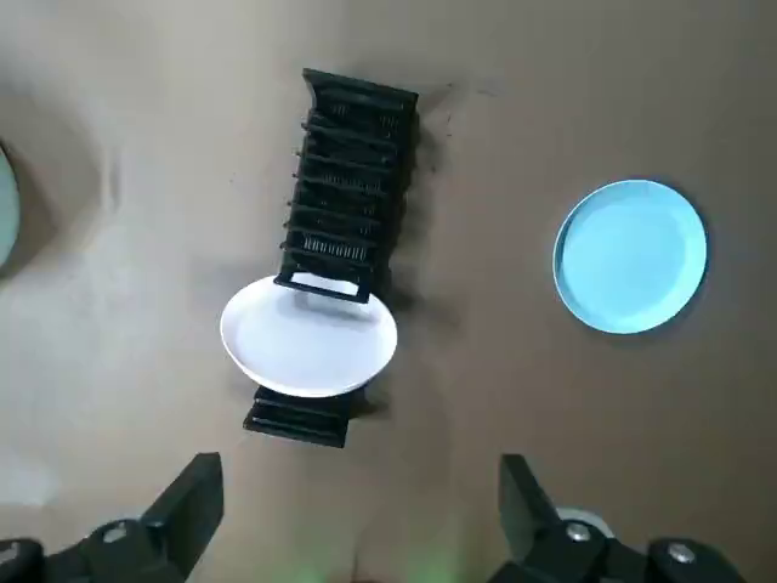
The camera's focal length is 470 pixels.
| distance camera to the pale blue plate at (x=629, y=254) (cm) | 57.5 |
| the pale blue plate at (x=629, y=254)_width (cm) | 18.4 |
